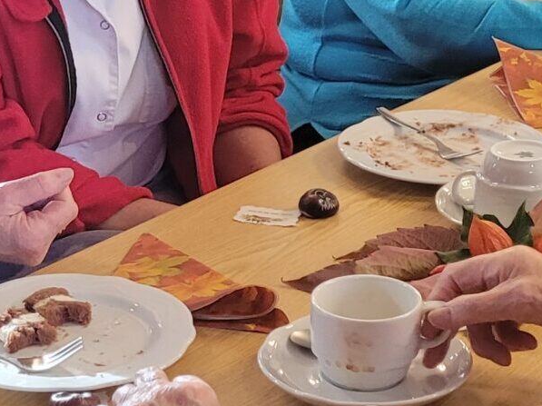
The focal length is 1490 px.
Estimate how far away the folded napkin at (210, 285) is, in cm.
135.4
